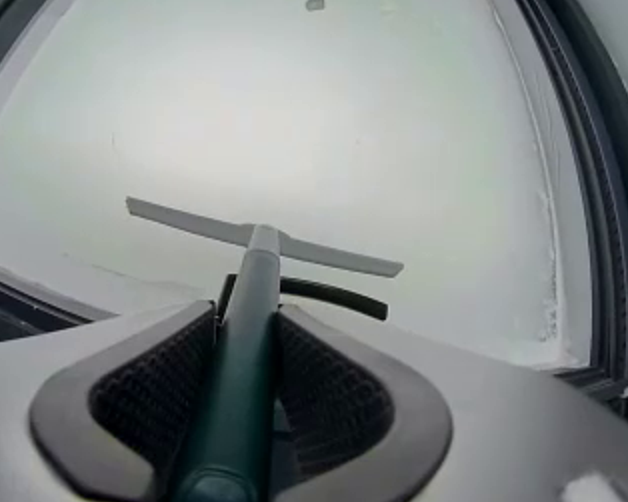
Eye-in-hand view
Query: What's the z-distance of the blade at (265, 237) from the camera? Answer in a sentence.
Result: Its depth is about 16.5 centimeters.
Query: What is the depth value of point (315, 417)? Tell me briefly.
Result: Approximately 9.5 centimeters.
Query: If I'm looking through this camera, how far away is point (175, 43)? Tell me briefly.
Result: Roughly 27.5 centimeters.
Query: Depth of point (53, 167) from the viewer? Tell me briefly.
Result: Around 22.5 centimeters.
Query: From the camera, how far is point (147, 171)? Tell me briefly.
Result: 24.9 centimeters.
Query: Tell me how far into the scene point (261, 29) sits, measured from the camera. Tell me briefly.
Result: Estimated at 30.4 centimeters.
